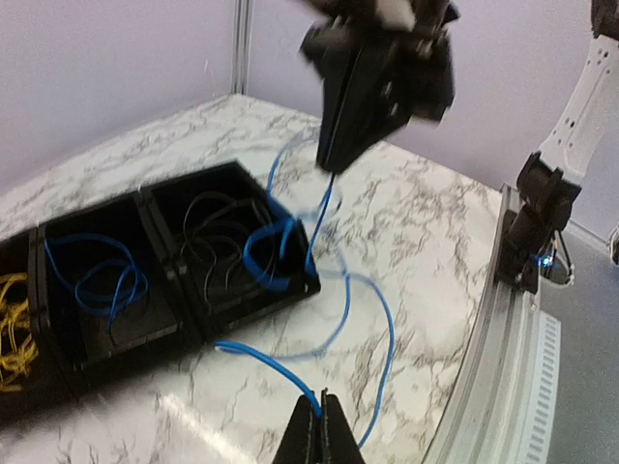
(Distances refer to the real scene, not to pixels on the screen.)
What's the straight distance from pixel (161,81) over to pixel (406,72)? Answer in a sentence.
The direct distance between pixel (161,81) and pixel (406,72) works out to 64.6cm.
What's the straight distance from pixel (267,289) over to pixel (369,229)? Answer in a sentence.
The direct distance between pixel (267,289) and pixel (369,229) works out to 19.8cm.
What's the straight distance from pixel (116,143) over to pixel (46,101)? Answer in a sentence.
The direct distance between pixel (116,143) and pixel (46,101) works out to 17.0cm.
